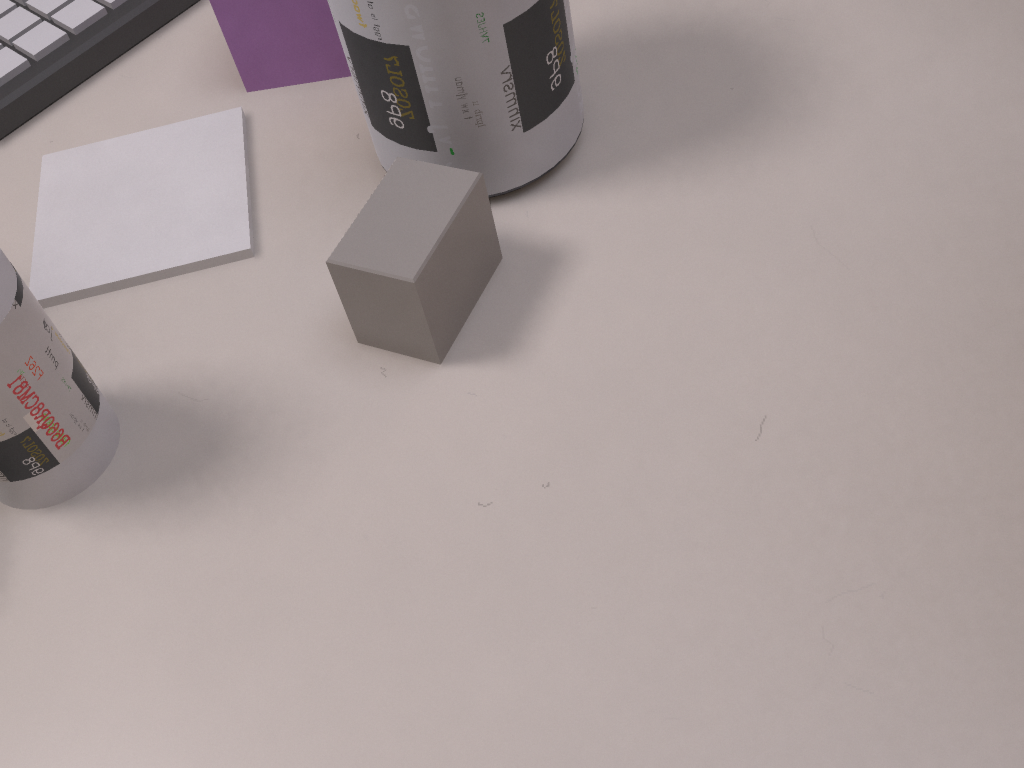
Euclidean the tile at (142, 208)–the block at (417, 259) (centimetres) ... 13.6
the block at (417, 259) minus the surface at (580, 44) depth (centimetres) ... -10.9
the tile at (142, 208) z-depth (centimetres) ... 42.3
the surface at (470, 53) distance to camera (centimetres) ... 35.5
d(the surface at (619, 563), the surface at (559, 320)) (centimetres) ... 8.6
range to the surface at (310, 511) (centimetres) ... 33.9
